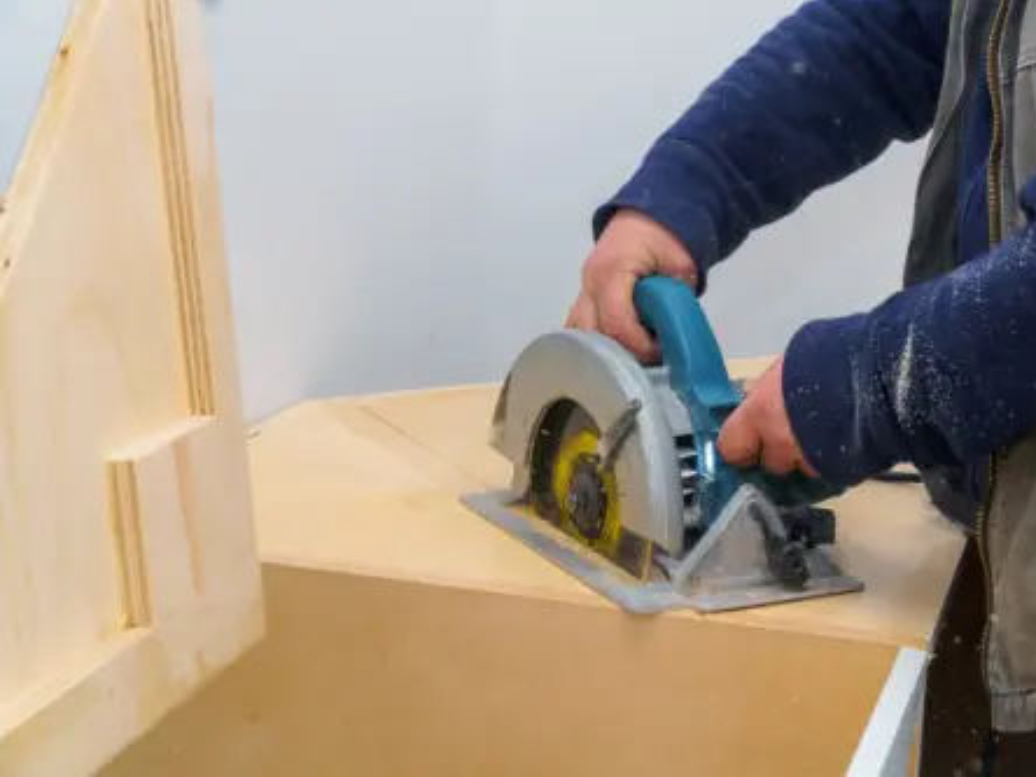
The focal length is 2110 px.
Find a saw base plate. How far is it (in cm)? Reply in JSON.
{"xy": [659, 584], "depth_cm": 140.1}
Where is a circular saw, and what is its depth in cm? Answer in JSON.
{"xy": [654, 472], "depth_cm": 139.1}
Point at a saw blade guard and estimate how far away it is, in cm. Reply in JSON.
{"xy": [605, 404], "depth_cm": 142.7}
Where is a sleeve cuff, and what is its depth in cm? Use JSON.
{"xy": [841, 400], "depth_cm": 129.2}
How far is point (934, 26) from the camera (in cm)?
155.3
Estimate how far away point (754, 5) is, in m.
2.046
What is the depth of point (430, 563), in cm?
144.4
